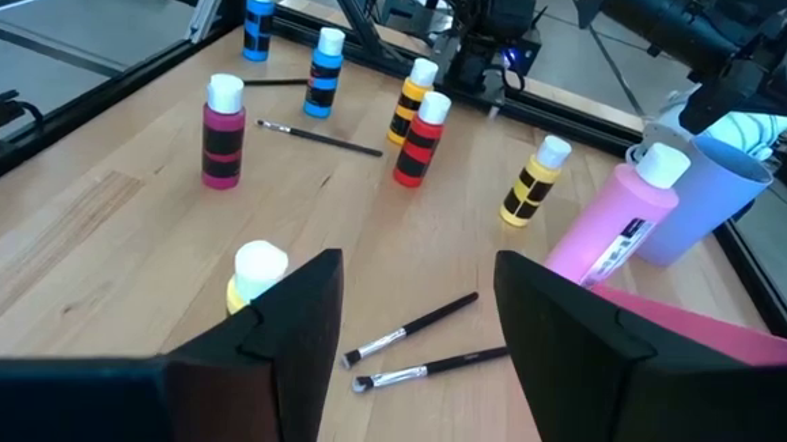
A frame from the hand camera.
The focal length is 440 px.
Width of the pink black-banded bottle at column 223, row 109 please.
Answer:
Approximately 1.2 in.
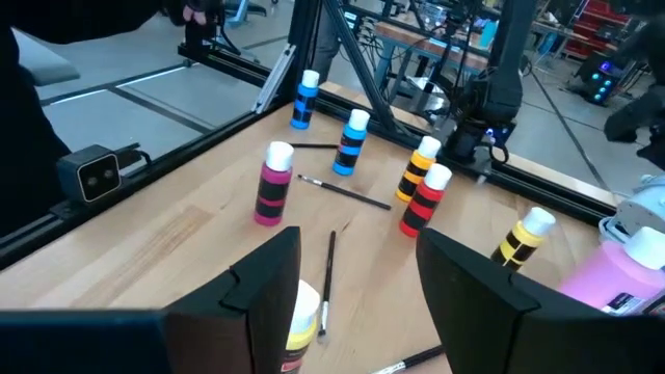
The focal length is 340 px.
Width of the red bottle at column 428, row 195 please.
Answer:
Approximately 1.2 in.
